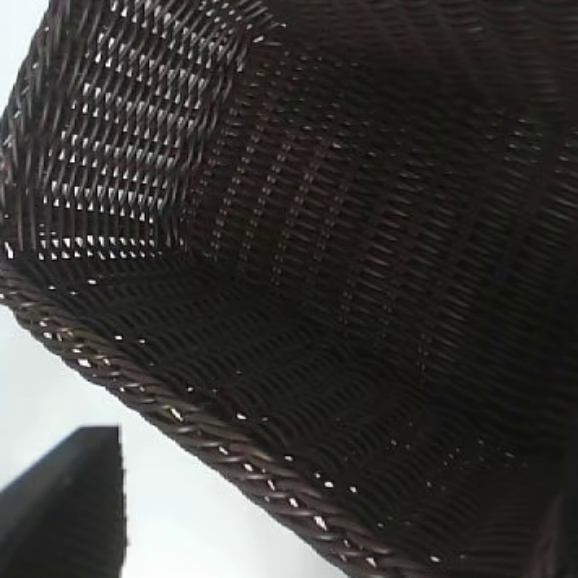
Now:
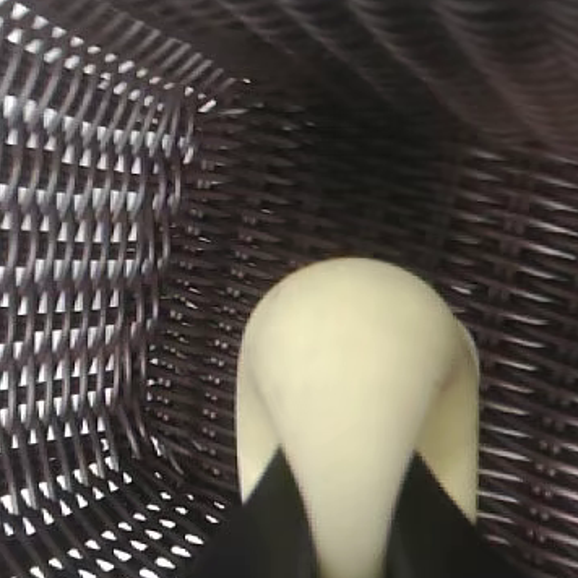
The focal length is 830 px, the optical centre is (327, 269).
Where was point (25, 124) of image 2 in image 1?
[153, 18]
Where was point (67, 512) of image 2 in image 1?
[123, 256]
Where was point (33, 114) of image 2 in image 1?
[159, 13]
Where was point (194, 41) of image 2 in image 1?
out of view
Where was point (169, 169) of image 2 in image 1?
[227, 72]
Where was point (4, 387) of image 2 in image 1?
[103, 172]
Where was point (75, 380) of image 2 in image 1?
[143, 185]
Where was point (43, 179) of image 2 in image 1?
[155, 54]
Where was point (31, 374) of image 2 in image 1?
[120, 171]
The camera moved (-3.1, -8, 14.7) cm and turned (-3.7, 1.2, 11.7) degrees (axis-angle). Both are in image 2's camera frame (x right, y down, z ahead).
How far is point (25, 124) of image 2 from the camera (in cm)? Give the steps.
Match in image 1: (153, 18)
Lens distortion: small
Corrected for the turn = (153, 18) rotated by (3.7, -1.2, -11.7) degrees = (77, 1)
Disparity in y = 1 − 124 = -123 px
Pixels from centre = 1 − 269 = -268 px
Depth = (focal length × move down − pixels from centre × move ahead) ÷ disparity = (830 × (-8) − (-268) × 14.7) ÷ (-123) = (-6640 − (-3939.6)) ÷ (-123) = -2700.4 ÷ (-123) = 22.0 cm
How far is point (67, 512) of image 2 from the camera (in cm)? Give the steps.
Match in image 1: (123, 256)
Lens distortion: small
Corrected for the turn = (123, 256) rotated by (3.7, -1.2, -11.7) degrees = (100, 246)
Disparity in y = 246 − 512 = -266 px
Pixels from centre = 246 − 269 = -23 px
Depth = (focal length × move down − pixels from centre × move ahead) ÷ disparity = (830 × (-8) − (-23) × 14.7) ÷ (-266) = (-6640 − (-338.1)) ÷ (-266) = -6301.9 ÷ (-266) = 23.7 cm
